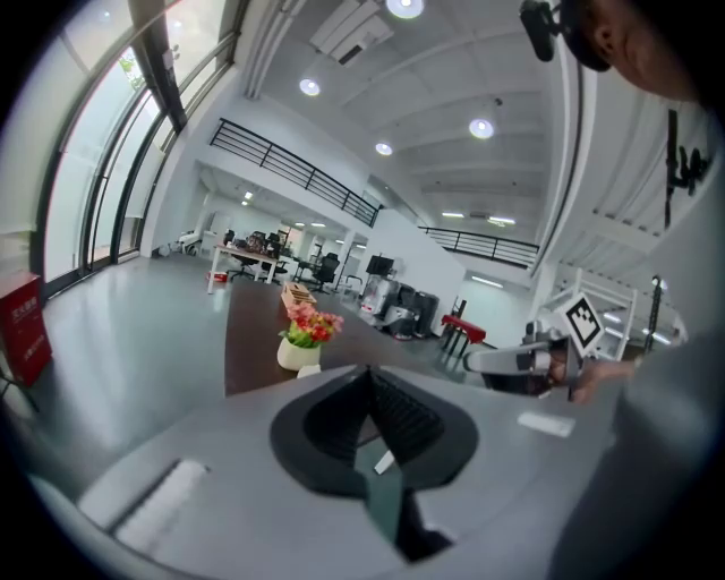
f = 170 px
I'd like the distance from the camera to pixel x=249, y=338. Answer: It's about 0.48 m away.
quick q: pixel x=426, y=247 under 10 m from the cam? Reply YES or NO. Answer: YES
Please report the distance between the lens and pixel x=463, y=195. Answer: It's 6.46 m away.
